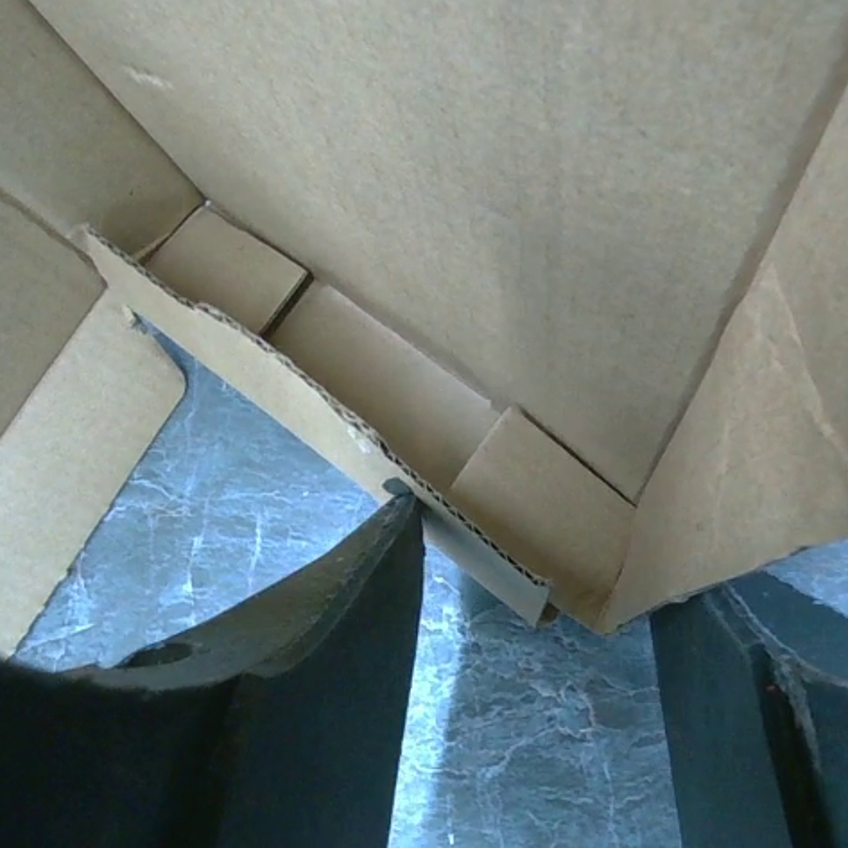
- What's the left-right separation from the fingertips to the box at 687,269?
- Right 0.7 in
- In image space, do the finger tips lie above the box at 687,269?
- No
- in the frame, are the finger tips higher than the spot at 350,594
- Yes
